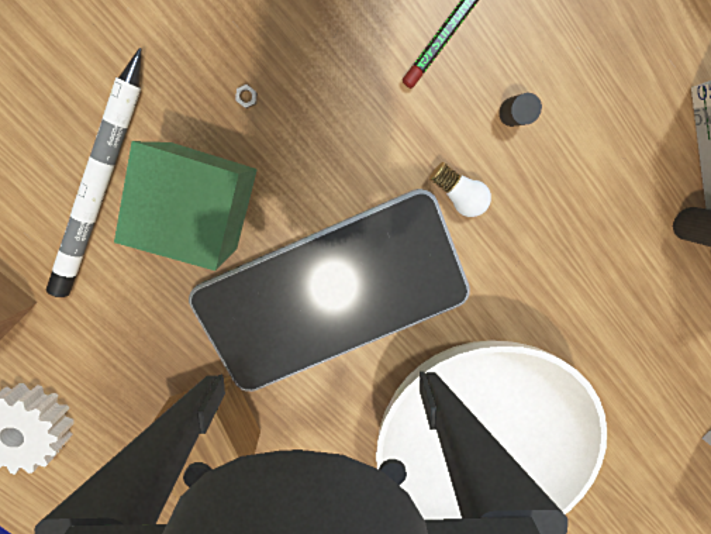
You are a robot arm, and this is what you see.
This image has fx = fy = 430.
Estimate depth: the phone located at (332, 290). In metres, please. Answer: 0.242 m.
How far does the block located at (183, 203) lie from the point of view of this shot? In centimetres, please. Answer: 18.9 cm.
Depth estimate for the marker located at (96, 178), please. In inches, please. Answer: 8.6 in.
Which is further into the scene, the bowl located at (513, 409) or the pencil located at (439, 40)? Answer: The bowl.
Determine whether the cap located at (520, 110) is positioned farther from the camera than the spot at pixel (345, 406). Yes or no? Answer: No.
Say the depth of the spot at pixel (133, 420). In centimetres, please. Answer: 26.7 cm.
